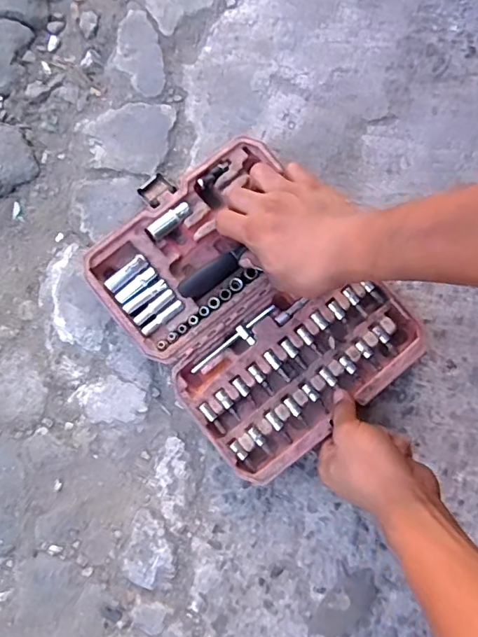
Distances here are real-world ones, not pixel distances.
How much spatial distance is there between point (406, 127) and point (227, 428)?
0.405 meters

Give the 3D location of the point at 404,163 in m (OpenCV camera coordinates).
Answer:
(0.193, -0.181, 0.583)

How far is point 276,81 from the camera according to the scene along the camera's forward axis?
59.5 cm

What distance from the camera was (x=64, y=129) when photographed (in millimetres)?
605

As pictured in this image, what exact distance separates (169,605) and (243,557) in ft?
0.303

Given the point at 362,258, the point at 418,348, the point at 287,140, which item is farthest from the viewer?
the point at 287,140

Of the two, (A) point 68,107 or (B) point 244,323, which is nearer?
(B) point 244,323

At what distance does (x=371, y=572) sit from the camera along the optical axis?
0.525 meters

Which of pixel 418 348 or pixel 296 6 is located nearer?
pixel 418 348

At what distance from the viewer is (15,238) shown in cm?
59.2

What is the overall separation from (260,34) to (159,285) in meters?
0.339

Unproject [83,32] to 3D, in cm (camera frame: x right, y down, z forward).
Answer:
(-20.0, -36.7, 63.8)

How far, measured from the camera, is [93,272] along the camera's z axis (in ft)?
1.771

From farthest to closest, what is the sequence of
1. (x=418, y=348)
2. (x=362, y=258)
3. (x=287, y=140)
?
(x=287, y=140), (x=418, y=348), (x=362, y=258)

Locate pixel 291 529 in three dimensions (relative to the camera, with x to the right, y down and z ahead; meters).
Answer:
(0.056, 0.225, 0.531)

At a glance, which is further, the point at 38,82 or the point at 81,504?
the point at 38,82

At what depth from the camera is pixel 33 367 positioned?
558 mm

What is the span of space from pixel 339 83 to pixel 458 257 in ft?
1.222

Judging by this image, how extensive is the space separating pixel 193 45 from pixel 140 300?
33.1 cm

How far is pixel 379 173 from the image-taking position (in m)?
0.581

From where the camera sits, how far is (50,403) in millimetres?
552

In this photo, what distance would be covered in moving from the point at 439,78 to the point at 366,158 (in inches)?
5.41

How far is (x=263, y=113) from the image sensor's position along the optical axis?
58.9 cm
